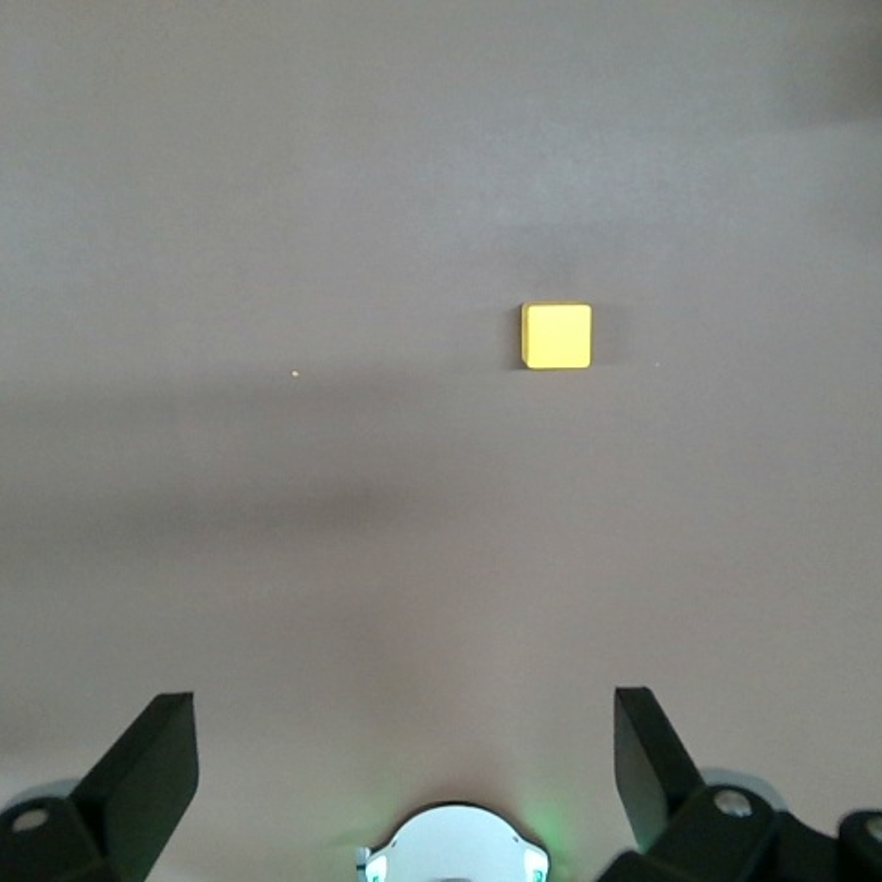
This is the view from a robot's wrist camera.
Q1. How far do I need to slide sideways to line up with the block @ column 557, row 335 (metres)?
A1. 0.097 metres right.

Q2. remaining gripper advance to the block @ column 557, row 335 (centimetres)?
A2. Roughly 41.2 centimetres.

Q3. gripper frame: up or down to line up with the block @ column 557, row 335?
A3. Up.

